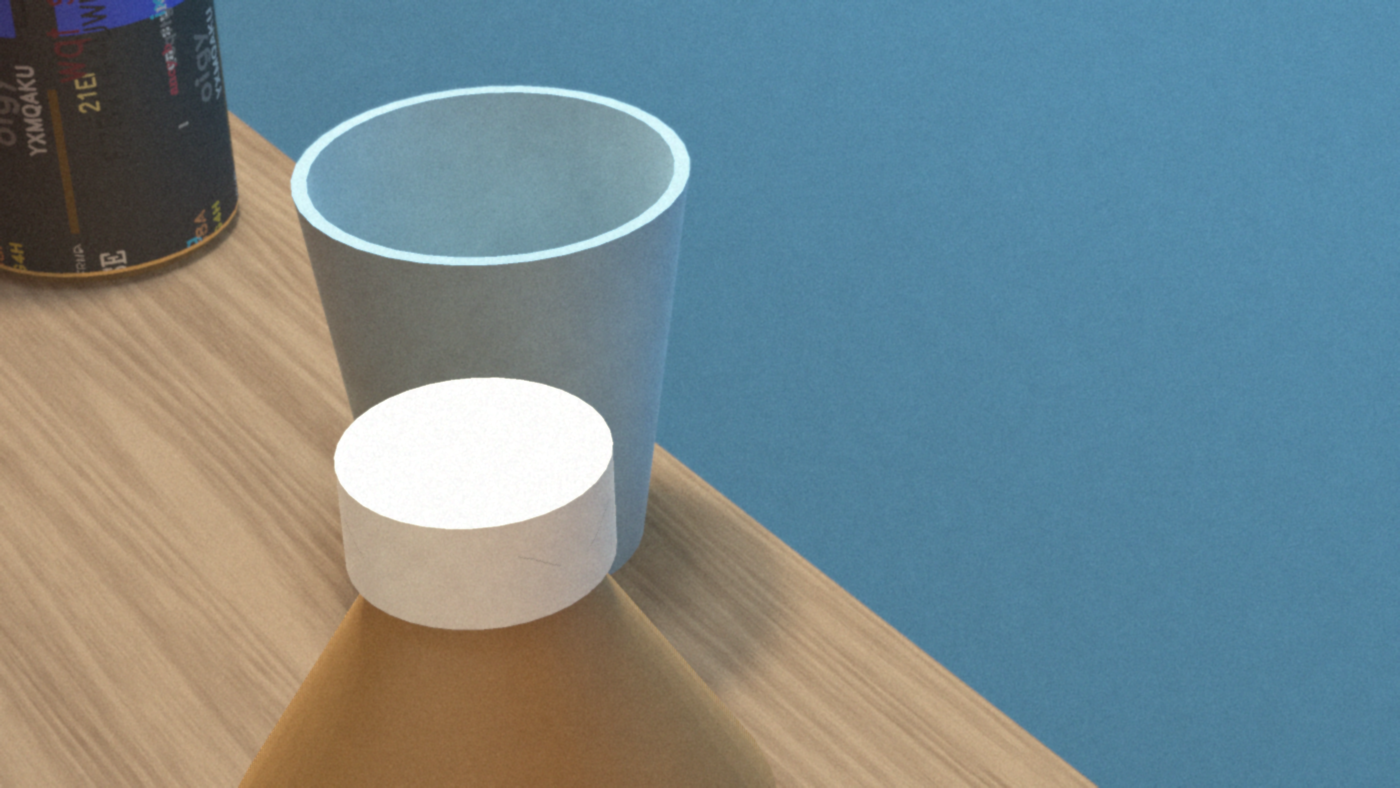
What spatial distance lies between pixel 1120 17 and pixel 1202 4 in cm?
3.8

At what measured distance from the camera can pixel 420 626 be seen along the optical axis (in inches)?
10.80

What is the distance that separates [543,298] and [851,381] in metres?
0.511

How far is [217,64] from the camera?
66.4 centimetres

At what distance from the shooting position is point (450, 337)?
494 millimetres

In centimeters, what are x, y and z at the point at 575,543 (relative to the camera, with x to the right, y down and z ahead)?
(-1.3, 1.6, 27.1)

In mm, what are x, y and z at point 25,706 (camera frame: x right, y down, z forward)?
(-135, 63, 512)

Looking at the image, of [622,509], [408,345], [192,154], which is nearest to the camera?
[408,345]

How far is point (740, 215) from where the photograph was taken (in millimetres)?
1023

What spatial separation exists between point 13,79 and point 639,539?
20.4 centimetres

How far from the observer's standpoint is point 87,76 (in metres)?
0.630

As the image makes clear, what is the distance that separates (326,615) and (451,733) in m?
0.267

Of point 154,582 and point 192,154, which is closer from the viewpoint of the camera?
point 154,582

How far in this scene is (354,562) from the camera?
0.275 m

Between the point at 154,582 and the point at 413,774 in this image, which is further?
the point at 154,582

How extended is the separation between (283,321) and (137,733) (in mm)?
163

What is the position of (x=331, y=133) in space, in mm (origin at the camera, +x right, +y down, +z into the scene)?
(-77, -54, 533)

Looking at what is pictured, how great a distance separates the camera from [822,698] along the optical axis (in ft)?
1.672

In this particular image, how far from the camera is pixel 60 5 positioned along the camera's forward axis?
2.030ft

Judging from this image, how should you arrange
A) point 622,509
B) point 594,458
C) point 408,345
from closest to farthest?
1. point 594,458
2. point 408,345
3. point 622,509

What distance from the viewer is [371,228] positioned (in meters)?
0.545

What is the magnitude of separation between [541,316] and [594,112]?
6.9 centimetres

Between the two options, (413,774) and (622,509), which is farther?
(622,509)
